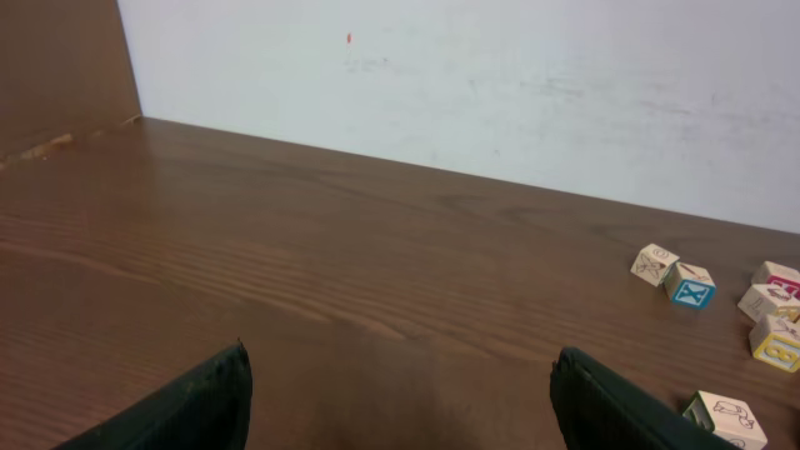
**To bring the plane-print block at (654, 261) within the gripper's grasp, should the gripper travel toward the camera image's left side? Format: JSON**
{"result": "no"}

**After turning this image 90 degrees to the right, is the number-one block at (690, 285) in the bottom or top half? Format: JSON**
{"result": "bottom"}

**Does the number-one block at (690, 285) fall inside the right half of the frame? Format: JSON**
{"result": "yes"}

